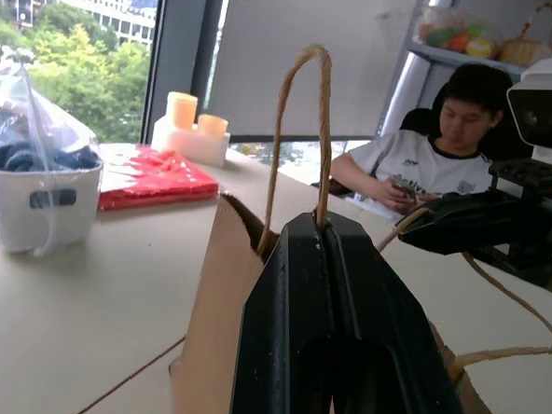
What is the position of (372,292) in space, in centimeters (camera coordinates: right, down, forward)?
(1.7, 1.5, 6.4)

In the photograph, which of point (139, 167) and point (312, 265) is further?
point (139, 167)

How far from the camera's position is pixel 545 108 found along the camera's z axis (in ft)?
0.660

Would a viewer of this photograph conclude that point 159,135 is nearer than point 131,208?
No

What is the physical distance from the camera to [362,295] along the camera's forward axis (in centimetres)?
6.3

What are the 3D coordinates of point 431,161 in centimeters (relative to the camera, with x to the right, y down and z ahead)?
(42.6, -12.4, 100.3)

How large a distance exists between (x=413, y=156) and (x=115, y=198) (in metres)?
0.815

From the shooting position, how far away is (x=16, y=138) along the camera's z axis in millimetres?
369

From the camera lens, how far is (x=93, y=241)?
16.78 inches

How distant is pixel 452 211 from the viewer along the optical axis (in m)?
0.205

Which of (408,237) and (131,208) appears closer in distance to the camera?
(408,237)

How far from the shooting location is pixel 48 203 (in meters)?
0.353

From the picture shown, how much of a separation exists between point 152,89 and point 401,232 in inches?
40.53

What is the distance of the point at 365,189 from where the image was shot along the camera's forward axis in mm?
1064

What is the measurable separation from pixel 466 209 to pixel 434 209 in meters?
0.017

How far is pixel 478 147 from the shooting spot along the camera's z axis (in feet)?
3.197

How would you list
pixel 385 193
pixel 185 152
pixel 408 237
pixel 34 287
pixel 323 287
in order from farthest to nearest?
pixel 385 193 → pixel 185 152 → pixel 34 287 → pixel 408 237 → pixel 323 287

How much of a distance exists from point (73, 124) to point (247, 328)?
43.5 centimetres

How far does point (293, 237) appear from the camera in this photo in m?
0.076

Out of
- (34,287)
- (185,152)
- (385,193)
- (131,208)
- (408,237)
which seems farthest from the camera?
(385,193)

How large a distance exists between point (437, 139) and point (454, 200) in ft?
2.833

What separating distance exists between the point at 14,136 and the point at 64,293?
0.168 meters

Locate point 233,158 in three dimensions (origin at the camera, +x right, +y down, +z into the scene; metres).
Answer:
(-0.099, -0.113, 0.867)
